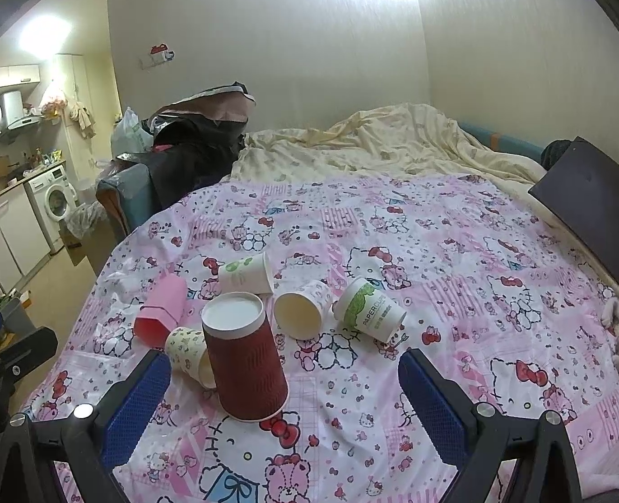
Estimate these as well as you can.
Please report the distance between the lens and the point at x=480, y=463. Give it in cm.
Estimated at 4.4 cm.
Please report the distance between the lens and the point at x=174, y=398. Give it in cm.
Estimated at 27.5 cm.
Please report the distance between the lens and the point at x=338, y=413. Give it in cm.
Estimated at 26.5 cm.
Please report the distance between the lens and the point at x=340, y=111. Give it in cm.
Estimated at 157.4 cm.
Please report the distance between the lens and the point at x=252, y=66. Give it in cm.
Estimated at 139.3 cm.
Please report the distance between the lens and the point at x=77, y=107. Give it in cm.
Estimated at 189.3 cm.
